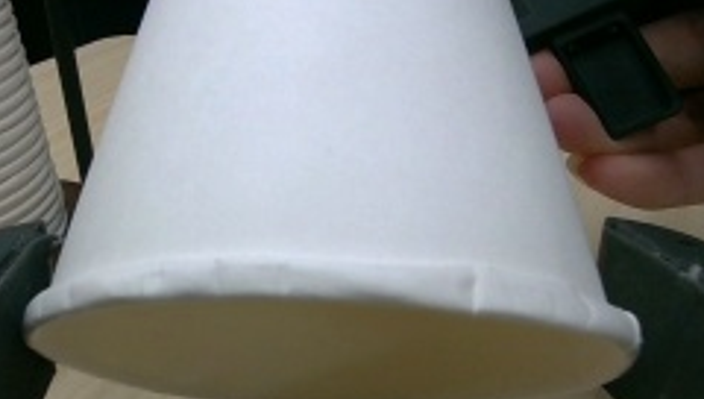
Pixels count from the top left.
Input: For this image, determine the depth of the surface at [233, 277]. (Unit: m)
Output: That's 0.053 m.
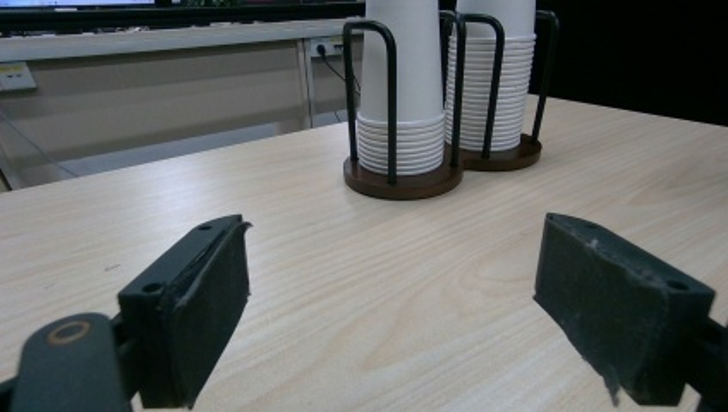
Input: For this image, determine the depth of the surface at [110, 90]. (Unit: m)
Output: That's 1.296 m.
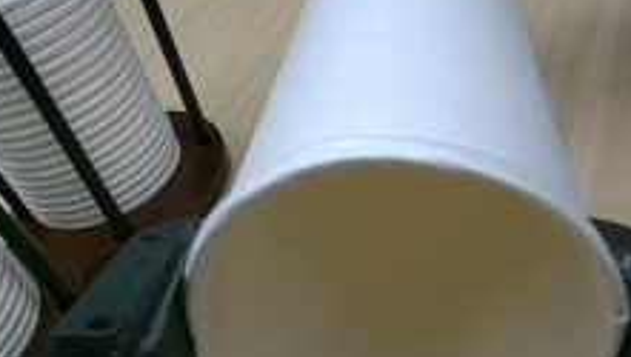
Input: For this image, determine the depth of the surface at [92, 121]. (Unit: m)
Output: That's 0.246 m.
